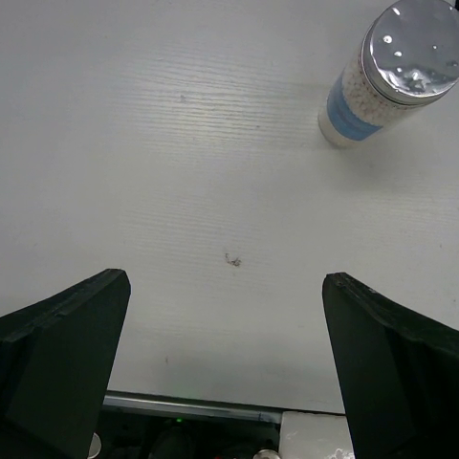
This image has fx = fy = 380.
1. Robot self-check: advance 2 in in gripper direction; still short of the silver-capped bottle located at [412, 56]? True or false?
True
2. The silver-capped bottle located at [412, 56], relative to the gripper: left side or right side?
right
